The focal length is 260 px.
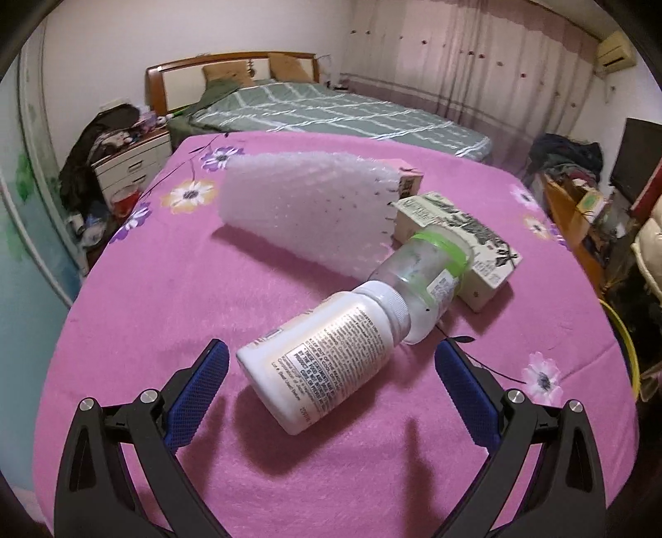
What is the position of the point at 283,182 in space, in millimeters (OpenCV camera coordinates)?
(-32, -64, 170)

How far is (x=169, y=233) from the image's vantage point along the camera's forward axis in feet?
0.661

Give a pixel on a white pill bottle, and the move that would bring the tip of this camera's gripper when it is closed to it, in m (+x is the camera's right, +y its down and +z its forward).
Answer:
(327, 352), offset (0.000, -0.004, -0.034)

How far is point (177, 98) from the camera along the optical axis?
1371 mm

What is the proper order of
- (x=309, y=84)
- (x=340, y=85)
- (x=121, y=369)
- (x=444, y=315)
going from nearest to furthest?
(x=121, y=369), (x=444, y=315), (x=309, y=84), (x=340, y=85)

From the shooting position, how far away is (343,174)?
157mm

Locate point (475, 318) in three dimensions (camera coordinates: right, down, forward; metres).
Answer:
(0.111, 0.035, 0.168)

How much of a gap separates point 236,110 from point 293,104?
41.8 centimetres

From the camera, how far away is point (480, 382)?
2.83 inches

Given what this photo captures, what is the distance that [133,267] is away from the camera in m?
0.170

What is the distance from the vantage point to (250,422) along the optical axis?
0.110 m

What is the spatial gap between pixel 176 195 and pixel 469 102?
300.3 centimetres

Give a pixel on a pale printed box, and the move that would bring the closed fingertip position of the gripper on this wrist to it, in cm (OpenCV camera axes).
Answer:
(491, 251), offset (13.4, -5.2, 4.7)

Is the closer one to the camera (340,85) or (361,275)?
(361,275)

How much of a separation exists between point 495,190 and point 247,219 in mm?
369

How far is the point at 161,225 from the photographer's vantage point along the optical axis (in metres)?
0.208

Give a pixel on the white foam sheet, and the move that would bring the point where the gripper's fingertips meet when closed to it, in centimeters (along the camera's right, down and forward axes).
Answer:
(306, 207), offset (-1.5, -8.0, 4.1)

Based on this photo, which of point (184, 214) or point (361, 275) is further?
point (184, 214)

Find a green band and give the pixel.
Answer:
(442,246)

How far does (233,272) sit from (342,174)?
10.3 cm

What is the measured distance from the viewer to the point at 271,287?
0.566 feet

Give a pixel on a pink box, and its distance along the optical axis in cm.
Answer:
(407, 176), 21.6 cm
